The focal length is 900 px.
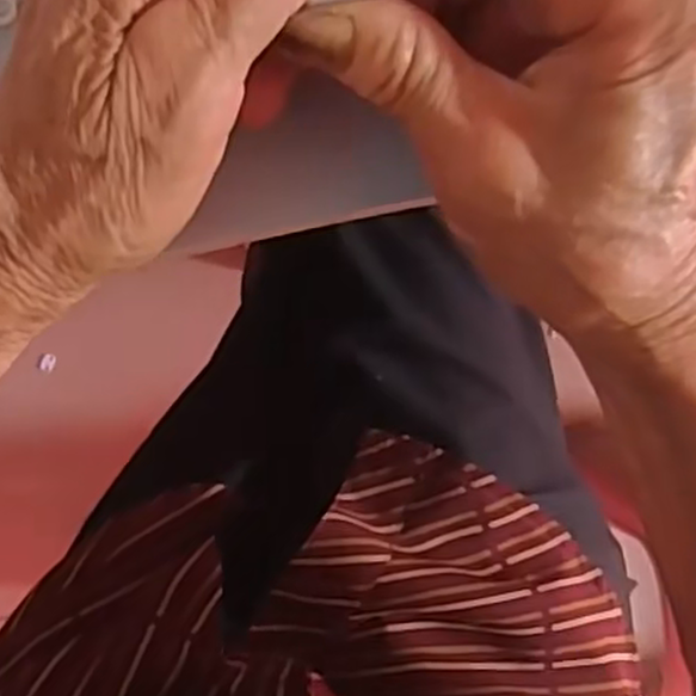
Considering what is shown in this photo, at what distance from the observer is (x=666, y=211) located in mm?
209

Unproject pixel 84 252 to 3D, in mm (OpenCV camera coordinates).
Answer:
(-58, -21, 194)

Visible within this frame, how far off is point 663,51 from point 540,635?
0.252 metres

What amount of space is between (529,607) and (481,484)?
5.4cm

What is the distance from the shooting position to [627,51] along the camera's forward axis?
0.195 metres

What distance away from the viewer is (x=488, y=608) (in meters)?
0.373

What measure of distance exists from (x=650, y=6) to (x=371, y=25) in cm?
5.4

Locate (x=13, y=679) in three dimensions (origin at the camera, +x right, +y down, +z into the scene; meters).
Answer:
(-0.134, 0.133, 0.336)

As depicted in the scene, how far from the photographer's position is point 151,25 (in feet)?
0.595

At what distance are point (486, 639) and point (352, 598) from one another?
2.30 inches

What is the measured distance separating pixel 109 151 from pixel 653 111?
112mm

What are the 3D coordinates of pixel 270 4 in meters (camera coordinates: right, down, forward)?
(-0.017, -0.068, 0.187)

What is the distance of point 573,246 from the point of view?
20.6 centimetres

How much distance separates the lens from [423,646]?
1.235 feet

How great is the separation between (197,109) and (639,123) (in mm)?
90

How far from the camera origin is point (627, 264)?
0.208m

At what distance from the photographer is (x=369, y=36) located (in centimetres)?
20.0

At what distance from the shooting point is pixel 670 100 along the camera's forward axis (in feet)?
0.659
